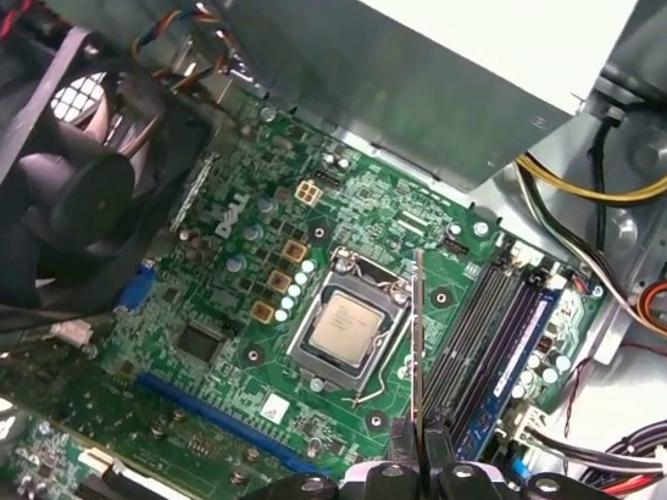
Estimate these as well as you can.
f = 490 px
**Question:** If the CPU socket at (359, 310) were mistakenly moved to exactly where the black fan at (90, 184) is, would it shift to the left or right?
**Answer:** left

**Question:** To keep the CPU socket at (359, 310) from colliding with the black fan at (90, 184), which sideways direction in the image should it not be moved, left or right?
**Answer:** left

